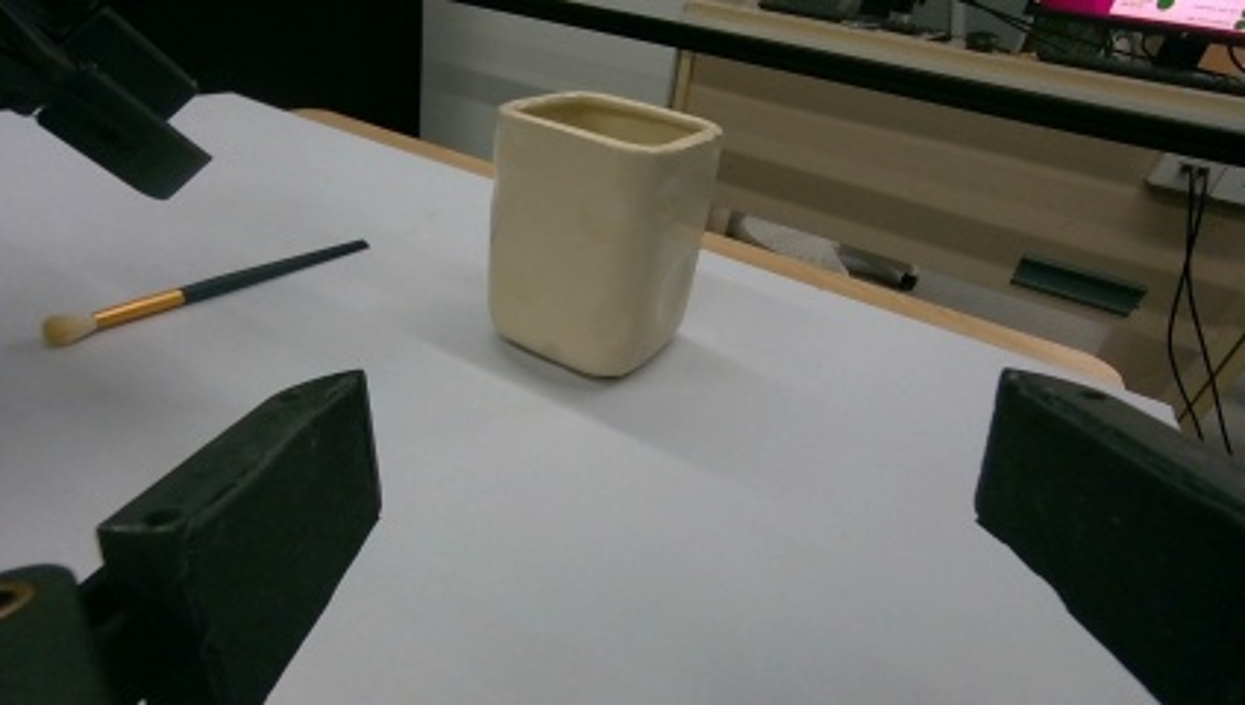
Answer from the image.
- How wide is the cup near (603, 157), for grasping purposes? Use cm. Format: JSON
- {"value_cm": 9.4}
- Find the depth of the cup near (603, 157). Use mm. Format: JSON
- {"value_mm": 235}
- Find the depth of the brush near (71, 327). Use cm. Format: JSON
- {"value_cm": 25.9}
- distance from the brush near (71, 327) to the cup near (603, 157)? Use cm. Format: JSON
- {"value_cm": 22.8}
